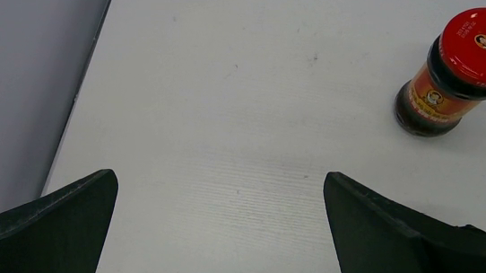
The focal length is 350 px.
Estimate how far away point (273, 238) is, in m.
0.359
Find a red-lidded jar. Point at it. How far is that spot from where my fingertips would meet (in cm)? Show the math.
Where the fingertips would meet: pixel (220, 177), depth ≈ 14.9 cm
Red-lidded jar: pixel (474, 64), depth ≈ 25.2 cm
Forward = object depth - fingertip depth = 25.2 - 14.9 = 10.3 cm
Right of the fingertips ≈ 18.2 cm
Down from the fingertips ≈ -7.0 cm
Total distance = √(forward² + right² + down²) = √(10.3² + 18.2² + (-7.0)²) = 22.1 cm
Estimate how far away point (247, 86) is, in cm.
41.8
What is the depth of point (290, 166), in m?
0.380
